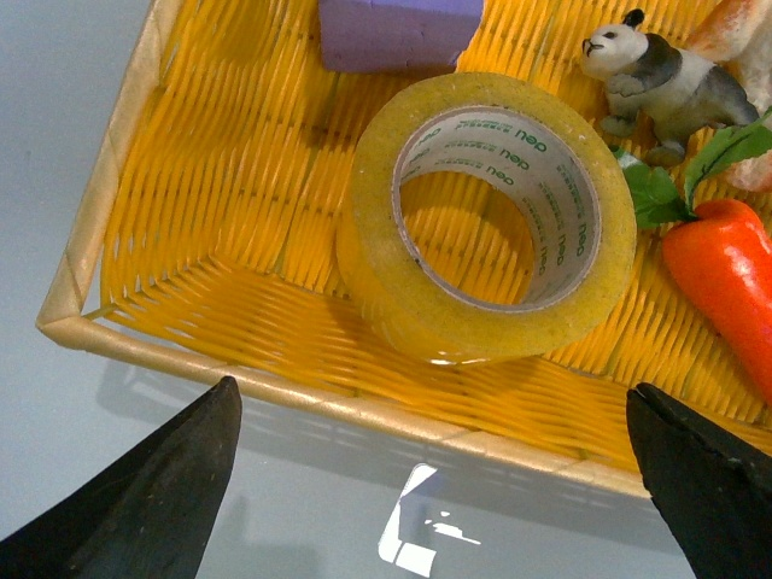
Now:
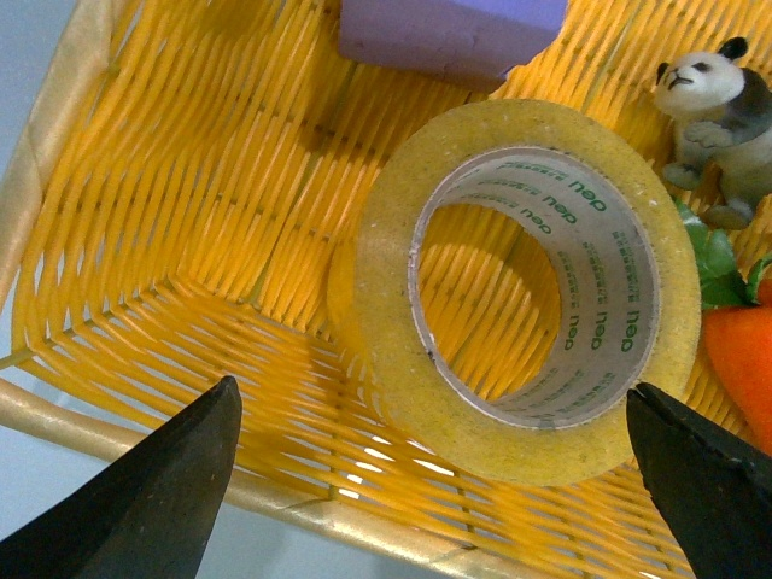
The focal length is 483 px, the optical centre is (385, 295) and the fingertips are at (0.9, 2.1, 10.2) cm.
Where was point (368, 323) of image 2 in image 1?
[366, 241]
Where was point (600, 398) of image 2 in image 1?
[561, 289]
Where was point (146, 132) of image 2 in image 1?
[186, 135]
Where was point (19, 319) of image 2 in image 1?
[105, 281]
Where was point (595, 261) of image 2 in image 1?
[550, 196]
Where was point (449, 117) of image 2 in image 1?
[409, 91]
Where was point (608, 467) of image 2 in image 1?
[573, 338]
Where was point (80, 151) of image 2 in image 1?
[142, 147]
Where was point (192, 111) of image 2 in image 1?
[217, 120]
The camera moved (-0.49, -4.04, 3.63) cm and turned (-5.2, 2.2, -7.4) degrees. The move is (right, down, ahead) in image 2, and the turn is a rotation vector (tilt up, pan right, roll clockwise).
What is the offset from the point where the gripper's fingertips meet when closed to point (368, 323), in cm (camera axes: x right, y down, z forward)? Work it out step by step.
In image 1: (366, 241)
Lens distortion: small
Corrected for the turn = (366, 241) rotated by (5.2, -2.2, 7.4) degrees = (357, 193)
Parallax in y = 193 - 323 = -130 px
Pixels from centre = 193 - 295 = -102 px
Depth = (focal length * move down - pixels from centre * move ahead) / parallax = (483 * (-4.04) - (-102) * 3.63) / (-130) = (-1951.32 - (-370.26)) / (-130) = -1581.06 / (-130) = 12.2 cm
Right of the camera = (x - centre x) * depth / focal length = (368 - 385) * 12.2 / 483 = -0.4 cm
Down from the camera = (y - centre y) * depth / focal length = (323 - 295) * 12.2 / 483 = 0.7 cm
Offset = (right, down, depth) - fingertips = (-0.4, 0.7, 12.2) - (0.9, 2.1, 10.2) = (-1.3, -1.4, 2.0) cm
If I closed now, would that point be between the fingertips? no
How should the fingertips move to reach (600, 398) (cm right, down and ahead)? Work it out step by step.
In image 1: (561, 289)
Lens distortion: small
Corrected for the turn = (561, 289) rotated by (5.2, -2.2, 7.4) degrees = (543, 267)
Parallax in y = 267 - 398 = -131 px
Pixels from centre = 267 - 295 = -28 px
Depth = (focal length * move down - pixels from centre * move ahead) / parallax = (483 * (-4.04) - (-28) * 3.63) / (-131) = (-1951.32 - (-101.64)) / (-131) = -1849.68 / (-131) = 14.1 cm
Right of the camera = (x - centre x) * depth / focal length = (600 - 385) * 14.1 / 483 = 6.3 cm
Down from the camera = (y - centre y) * depth / focal length = (398 - 295) * 14.1 / 483 = 3.0 cm
Offset = (right, down, depth) - fingertips = (6.3, 3.0, 14.1) - (0.9, 2.1, 10.2) = (5.4, 0.9, 3.9) cm
If I closed now, would that point be between the fingertips? no
